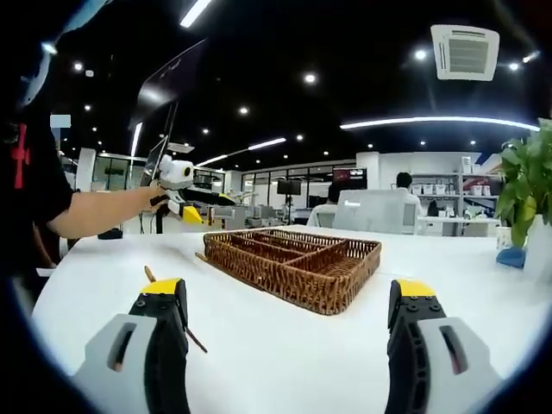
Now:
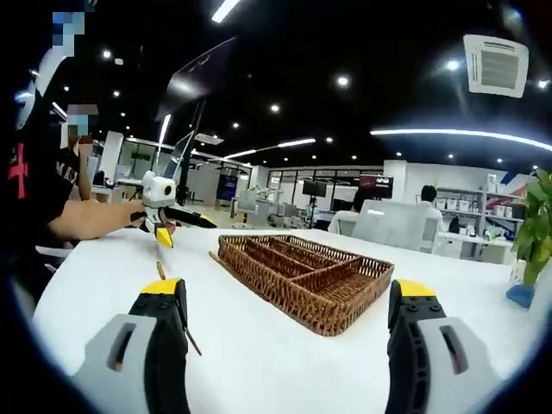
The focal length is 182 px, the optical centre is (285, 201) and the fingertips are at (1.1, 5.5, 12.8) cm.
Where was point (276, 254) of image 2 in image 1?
[263, 246]
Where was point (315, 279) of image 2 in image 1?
[306, 264]
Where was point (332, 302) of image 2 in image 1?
[331, 277]
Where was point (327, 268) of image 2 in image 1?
[316, 251]
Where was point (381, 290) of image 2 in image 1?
[373, 267]
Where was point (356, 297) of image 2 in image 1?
[352, 271]
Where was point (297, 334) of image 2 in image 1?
[297, 316]
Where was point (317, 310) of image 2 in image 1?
[317, 289]
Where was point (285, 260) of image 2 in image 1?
[274, 250]
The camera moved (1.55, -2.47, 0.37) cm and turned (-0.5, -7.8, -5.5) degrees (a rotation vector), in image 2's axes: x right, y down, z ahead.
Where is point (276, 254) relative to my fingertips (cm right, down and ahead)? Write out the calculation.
Match in image 1: (263, 246)
Lens distortion: too large to triangulate
Depth ≈ 38.4 cm
Right of the camera ≈ -2.0 cm
Down from the camera ≈ 11.6 cm
From the fingertips = (right, down, depth) − fingertips = (-2.0, 11.6, 38.4) − (1.1, 5.5, 12.8) = (-3.1, 6.1, 25.6) cm
Would the fingertips close on that exact spot? no
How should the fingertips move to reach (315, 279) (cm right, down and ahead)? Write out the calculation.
Match in image 1: (306, 264)
Lens distortion: too large to triangulate
Depth ≈ 28.9 cm
Right of the camera ≈ 5.1 cm
Down from the camera ≈ 13.5 cm
From the fingertips = (right, down, depth) − fingertips = (5.1, 13.5, 28.9) − (1.1, 5.5, 12.8) = (4.0, 8.0, 16.1) cm
Would the fingertips close on that exact spot? no
